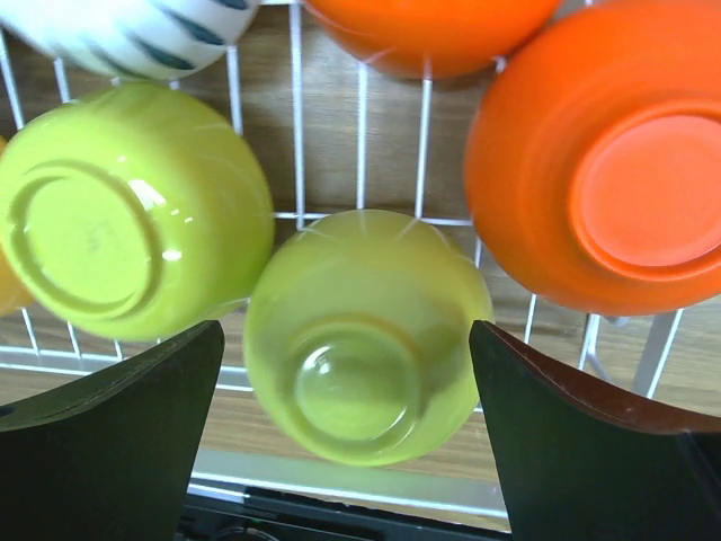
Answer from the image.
The range from the camera to the spot at (344, 442) is 15.7cm.
The spot at (52, 63) is at a depth of 23.0cm.
Looking at the spot at (122, 306) and the spot at (63, 488), what sits nearer the lens is the spot at (63, 488).
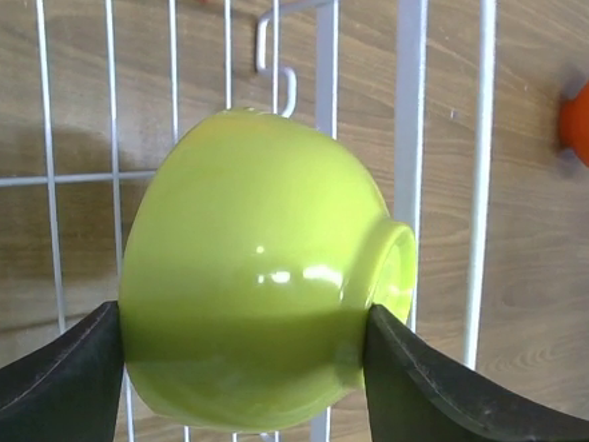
The range from the camera to the spot at (425, 135) is 40.3cm.
The spot at (174, 439) is at a depth of 28.6cm.
Looking at the spot at (67, 429) and the spot at (26, 343), what sits nearer the lens is the spot at (67, 429).
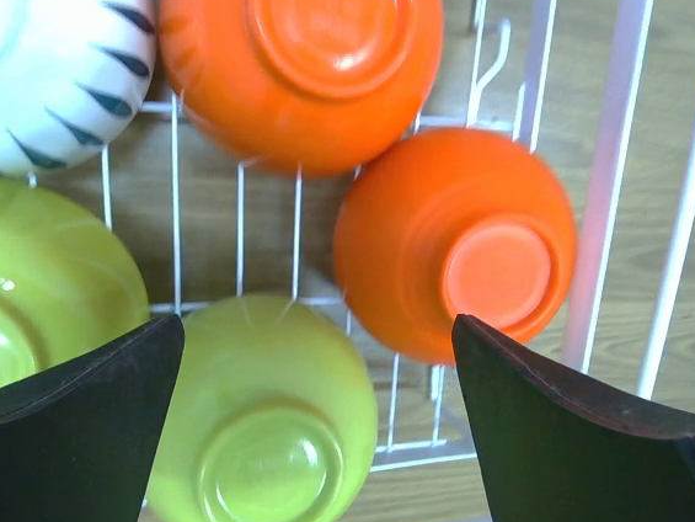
The range from the camera to the spot at (226, 417) is 16.5cm.
The spot at (497, 190) is at a depth of 18.2cm.
Looking at the spot at (175, 206) and the spot at (634, 406), what sits nearer the lens is the spot at (634, 406).
